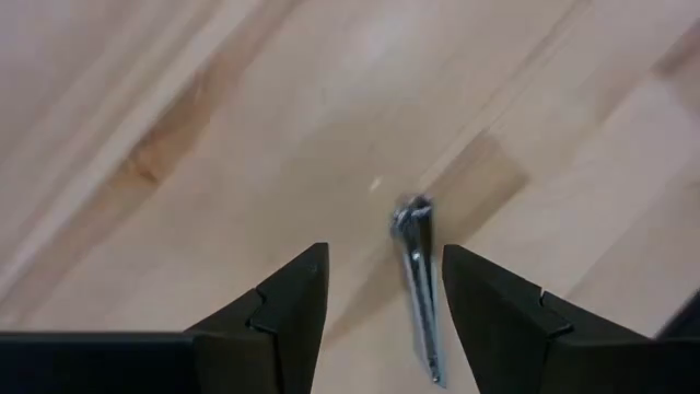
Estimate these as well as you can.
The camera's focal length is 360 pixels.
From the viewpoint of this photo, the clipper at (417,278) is 152 mm away.
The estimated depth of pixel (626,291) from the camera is 168 mm.
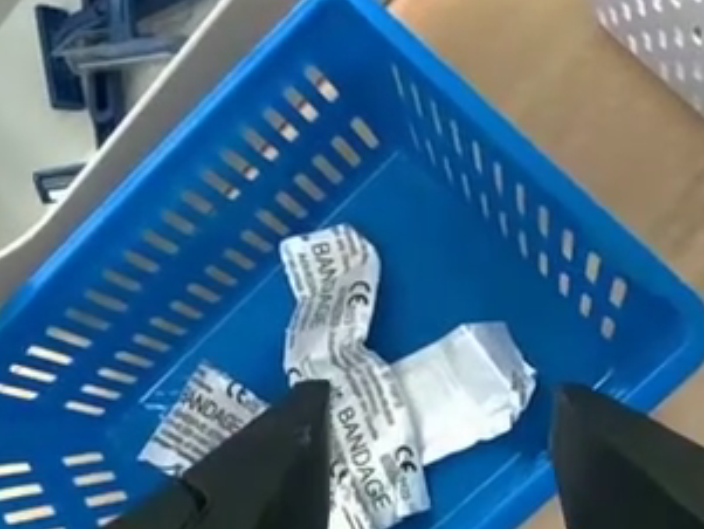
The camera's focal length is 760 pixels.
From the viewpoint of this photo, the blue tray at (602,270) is 147 mm away.
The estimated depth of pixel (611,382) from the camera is 166 mm.
